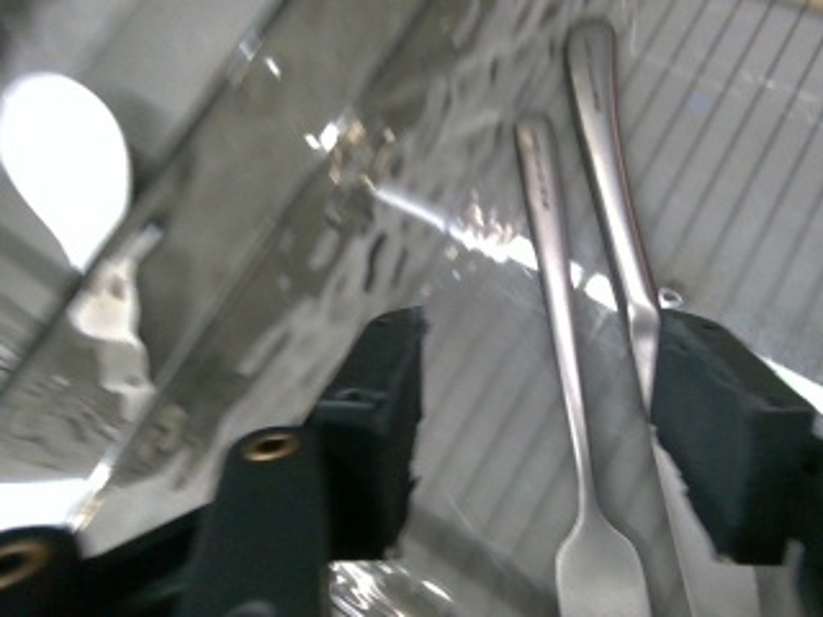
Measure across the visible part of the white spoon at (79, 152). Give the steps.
Physical span ≈ 4.2 cm
Opposite edges: (23, 194), (116, 125)
Span in the image = sqrt((116 - 23)^2 + (194 - 125)^2) = 116 px
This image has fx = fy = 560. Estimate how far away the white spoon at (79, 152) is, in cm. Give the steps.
Distance from the camera = focal length * physical span / span in the image = 560 * 4.2 / 116 = 20.3 cm
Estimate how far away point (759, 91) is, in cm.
18.1
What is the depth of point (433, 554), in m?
0.162
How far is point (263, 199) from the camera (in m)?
0.150
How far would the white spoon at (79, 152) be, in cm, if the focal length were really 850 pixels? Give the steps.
Distance from the camera = focal length * physical span / span in the image = 850 * 4.2 / 116 = 30.8 cm
